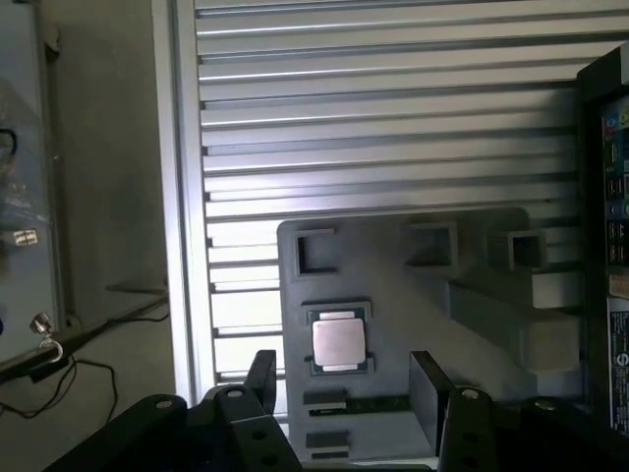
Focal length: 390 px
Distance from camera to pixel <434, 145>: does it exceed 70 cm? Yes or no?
No
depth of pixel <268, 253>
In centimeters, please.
33.1 cm
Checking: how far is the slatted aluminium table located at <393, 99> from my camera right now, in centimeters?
32.8 cm
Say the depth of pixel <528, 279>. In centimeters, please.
32.4 cm
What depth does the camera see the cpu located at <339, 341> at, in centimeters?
31.0 cm
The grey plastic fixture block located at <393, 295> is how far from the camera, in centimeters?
32.5 cm
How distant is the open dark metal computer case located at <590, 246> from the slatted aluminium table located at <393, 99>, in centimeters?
20.5 cm
